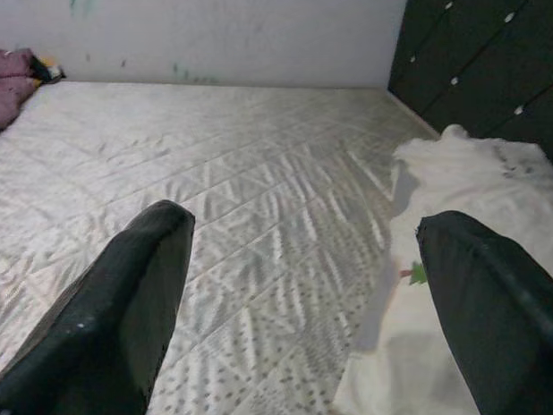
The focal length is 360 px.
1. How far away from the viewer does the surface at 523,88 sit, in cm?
84.5 centimeters
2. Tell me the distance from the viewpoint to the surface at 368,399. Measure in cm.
45.1 centimeters
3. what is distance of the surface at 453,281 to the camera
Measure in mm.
86 millimeters
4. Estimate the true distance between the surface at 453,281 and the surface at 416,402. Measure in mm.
438 millimeters
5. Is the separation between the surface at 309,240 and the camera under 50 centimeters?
No
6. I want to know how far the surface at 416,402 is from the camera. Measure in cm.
44.2 centimeters
